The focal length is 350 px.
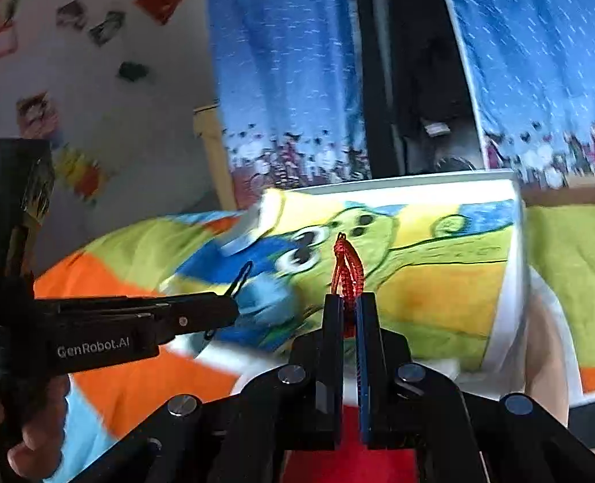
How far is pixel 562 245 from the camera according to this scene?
0.26 metres

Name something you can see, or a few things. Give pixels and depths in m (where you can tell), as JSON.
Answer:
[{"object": "tray", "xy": [512, 286], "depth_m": 0.247}, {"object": "red cord bracelet", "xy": [344, 269]}]

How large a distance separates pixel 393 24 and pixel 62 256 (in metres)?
2.14

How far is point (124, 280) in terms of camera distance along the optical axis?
589 mm

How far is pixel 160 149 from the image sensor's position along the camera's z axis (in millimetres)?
2339

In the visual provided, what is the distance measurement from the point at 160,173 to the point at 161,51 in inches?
35.99

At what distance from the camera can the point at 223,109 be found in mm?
1343

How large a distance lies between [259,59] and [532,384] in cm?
128.8

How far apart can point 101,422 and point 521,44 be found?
1182mm

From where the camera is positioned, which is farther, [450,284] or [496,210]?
[496,210]

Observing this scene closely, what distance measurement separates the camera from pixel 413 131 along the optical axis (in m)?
1.05

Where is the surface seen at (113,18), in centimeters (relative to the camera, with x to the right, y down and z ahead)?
(-134.6, -148.5, 183.6)

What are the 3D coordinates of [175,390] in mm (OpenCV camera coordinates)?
(-133, 159, 336)

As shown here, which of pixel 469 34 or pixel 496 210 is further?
pixel 469 34

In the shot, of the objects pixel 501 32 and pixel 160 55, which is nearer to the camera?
pixel 501 32

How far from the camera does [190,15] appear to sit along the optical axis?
233.1 cm

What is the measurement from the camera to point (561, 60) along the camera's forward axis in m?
0.64

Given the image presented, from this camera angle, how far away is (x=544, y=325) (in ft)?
0.70
